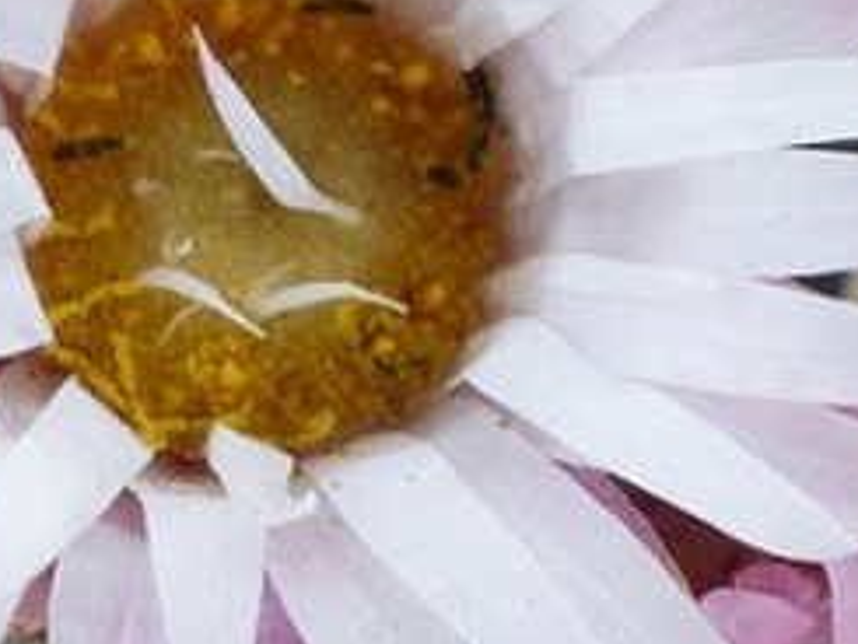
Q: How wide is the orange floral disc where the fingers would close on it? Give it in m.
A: 0.012
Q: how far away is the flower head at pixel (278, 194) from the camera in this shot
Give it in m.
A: 0.133
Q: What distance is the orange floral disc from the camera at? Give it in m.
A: 0.137
